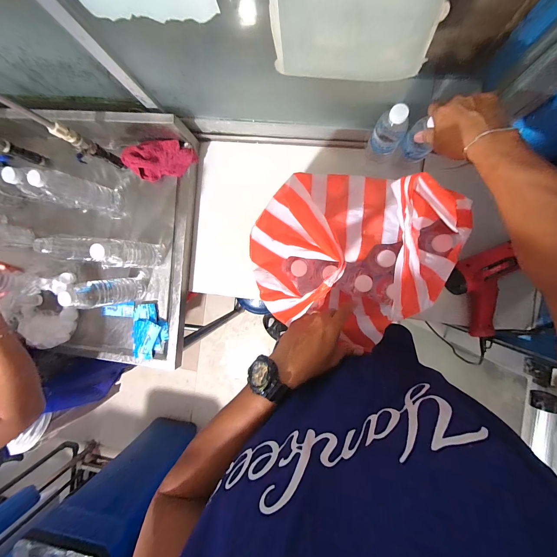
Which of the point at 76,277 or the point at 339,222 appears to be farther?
the point at 76,277

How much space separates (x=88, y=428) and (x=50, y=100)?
64.85 inches

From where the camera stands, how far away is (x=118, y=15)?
39.8 cm

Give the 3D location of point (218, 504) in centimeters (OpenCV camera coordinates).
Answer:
(-5.9, 22.3, 26.3)

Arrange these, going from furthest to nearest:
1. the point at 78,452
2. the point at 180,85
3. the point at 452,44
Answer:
1. the point at 78,452
2. the point at 452,44
3. the point at 180,85

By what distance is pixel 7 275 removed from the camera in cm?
60.7

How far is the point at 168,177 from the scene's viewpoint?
698 mm

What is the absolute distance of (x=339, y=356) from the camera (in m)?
0.41

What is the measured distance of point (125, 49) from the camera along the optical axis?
0.47 m

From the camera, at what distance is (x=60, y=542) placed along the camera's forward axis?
0.88 m

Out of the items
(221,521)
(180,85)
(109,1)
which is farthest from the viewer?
(180,85)

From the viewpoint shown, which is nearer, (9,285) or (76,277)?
(9,285)

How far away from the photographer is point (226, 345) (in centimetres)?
155.3

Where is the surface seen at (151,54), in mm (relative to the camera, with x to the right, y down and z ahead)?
(-233, -410, 487)

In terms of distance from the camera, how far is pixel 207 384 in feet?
5.12

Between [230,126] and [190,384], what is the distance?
140.8 centimetres

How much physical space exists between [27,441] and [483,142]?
121.0 centimetres

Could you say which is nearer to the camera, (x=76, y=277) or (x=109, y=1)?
(x=109, y=1)

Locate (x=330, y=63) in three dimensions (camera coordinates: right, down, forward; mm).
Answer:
(87, -357, 443)

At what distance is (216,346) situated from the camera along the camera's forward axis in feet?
5.10

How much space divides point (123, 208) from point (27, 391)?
0.47 meters

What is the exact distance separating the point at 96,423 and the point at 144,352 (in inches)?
51.41

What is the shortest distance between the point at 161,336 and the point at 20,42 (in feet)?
2.23
